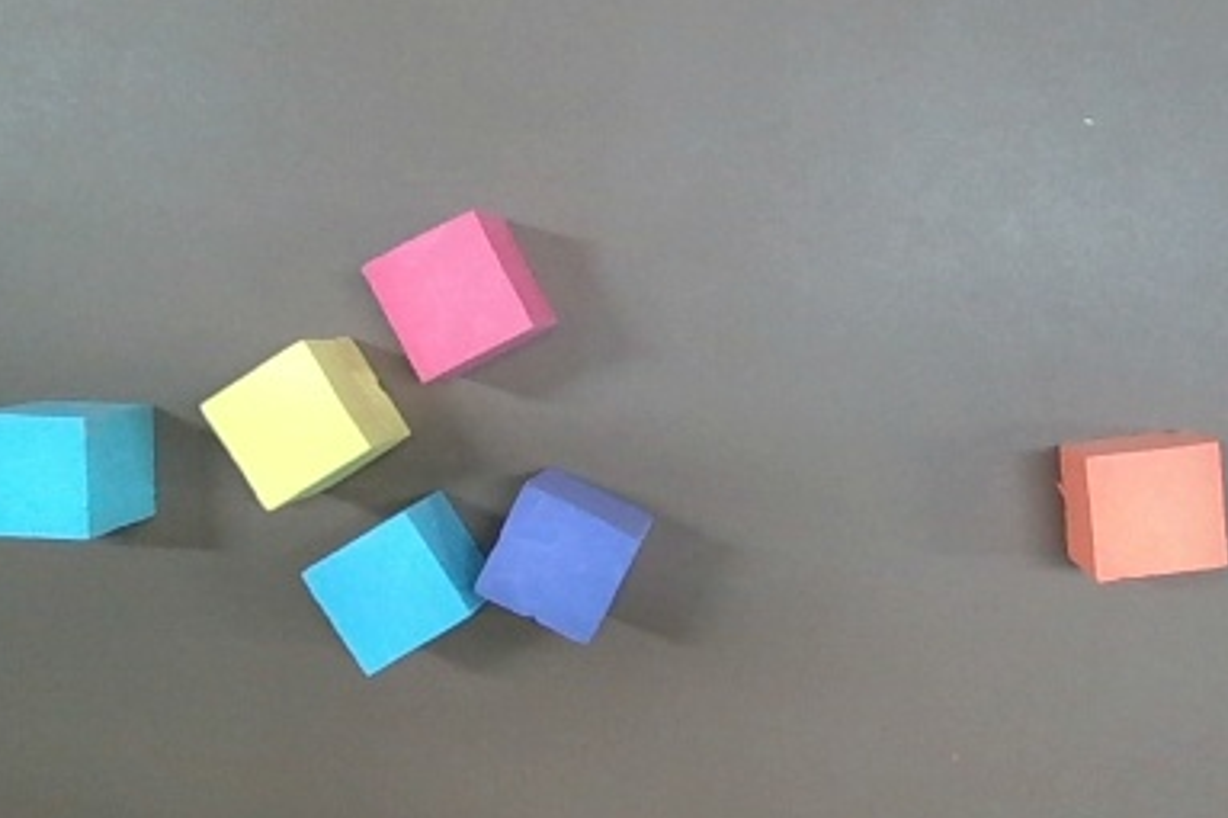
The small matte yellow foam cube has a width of 3 in.
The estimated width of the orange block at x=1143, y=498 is 3 in.
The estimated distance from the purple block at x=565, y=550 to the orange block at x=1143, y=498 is 10 in.
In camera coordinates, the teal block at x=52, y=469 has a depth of 23 in.
